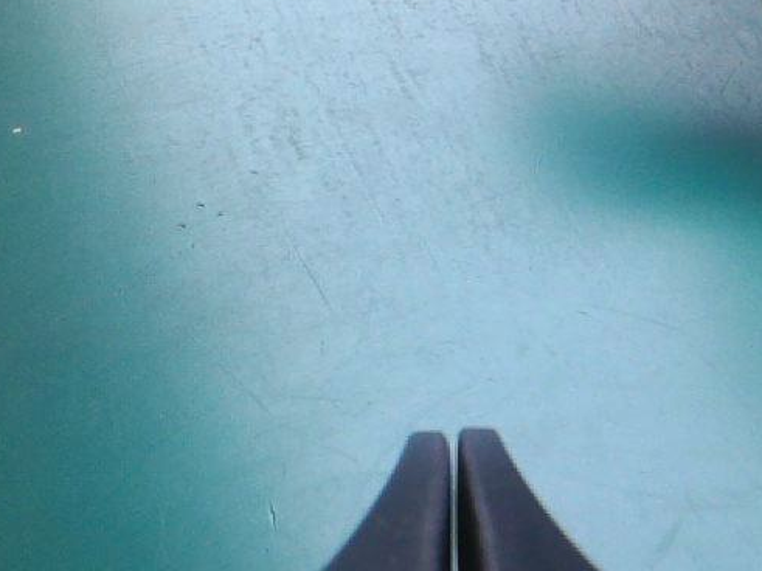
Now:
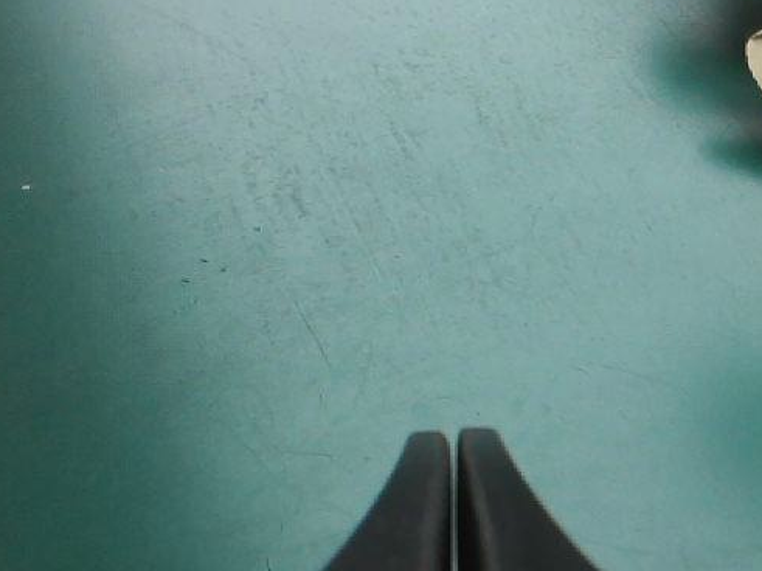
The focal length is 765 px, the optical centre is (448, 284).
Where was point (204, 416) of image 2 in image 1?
[204, 361]
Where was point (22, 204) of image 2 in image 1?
[13, 147]
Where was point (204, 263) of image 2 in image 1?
[200, 207]
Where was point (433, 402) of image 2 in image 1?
[436, 347]
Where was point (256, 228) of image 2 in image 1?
[254, 172]
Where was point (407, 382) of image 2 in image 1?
[409, 327]
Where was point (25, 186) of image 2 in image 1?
[16, 129]
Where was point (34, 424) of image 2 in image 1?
[32, 369]
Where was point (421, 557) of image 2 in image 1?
on the gripper
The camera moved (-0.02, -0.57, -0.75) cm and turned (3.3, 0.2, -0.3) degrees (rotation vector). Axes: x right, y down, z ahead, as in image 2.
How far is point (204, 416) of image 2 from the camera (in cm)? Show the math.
In image 1: (204, 361)
Lens distortion: small
Corrected for the turn = (204, 361) rotated by (-3.3, -0.2, 0.3) degrees = (199, 405)
Disparity in y = 405 - 416 = -11 px
Pixels from centre = 405 - 284 = 121 px
Depth = (focal length · move down - pixels from centre · move ahead) / disparity = (765 · (-0.57) - 121 · (-0.75)) / (-11) = (-436.05 - (-90.75)) / (-11) = -345.3 / (-11) = 31.4 cm
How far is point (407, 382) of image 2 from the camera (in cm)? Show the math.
In image 1: (409, 327)
Lens distortion: small
Corrected for the turn = (409, 327) rotated by (-3.3, -0.2, 0.3) degrees = (406, 371)
Disparity in y = 371 - 382 = -11 px
Pixels from centre = 371 - 284 = 87 px
Depth = (focal length · move down - pixels from centre · move ahead) / disparity = (765 · (-0.57) - 87 · (-0.75)) / (-11) = (-436.05 - (-65.25)) / (-11) = -370.8 / (-11) = 33.7 cm
